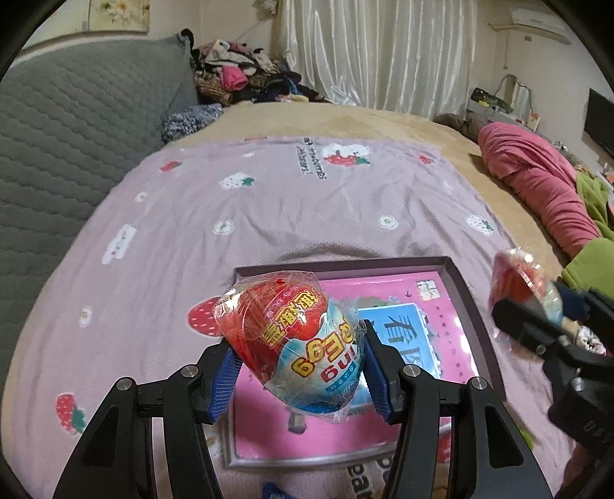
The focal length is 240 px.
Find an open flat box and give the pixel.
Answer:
(466,303)

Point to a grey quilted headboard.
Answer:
(77, 134)

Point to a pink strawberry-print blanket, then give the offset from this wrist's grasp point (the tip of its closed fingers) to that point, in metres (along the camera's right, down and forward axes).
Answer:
(269, 207), offset (-0.058, -0.129, 0.265)

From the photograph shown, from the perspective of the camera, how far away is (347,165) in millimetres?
524

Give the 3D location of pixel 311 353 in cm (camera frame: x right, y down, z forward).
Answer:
(0.3, 3.3, 8.3)

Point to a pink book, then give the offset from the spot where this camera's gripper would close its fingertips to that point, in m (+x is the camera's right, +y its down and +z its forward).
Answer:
(434, 292), offset (0.182, 0.006, 0.163)

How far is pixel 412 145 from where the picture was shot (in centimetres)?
67.8

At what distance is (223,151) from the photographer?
1.895 feet

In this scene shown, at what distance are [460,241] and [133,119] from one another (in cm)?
105.0

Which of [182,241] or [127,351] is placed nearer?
[127,351]

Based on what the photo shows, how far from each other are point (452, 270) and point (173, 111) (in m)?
1.241

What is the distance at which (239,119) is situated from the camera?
906 mm

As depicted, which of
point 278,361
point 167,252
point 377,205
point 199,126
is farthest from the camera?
point 199,126

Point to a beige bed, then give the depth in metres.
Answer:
(345, 119), 0.890 metres

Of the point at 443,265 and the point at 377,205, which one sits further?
the point at 377,205

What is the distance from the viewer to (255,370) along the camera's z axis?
8.9cm

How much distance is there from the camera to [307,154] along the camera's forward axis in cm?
55.7

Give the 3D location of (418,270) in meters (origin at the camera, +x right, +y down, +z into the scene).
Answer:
(0.166, 0.011, 0.314)

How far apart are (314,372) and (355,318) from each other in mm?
35

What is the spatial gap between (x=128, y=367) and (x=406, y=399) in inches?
11.45

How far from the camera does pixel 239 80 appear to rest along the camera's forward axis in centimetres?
107.3

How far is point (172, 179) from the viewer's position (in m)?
0.471
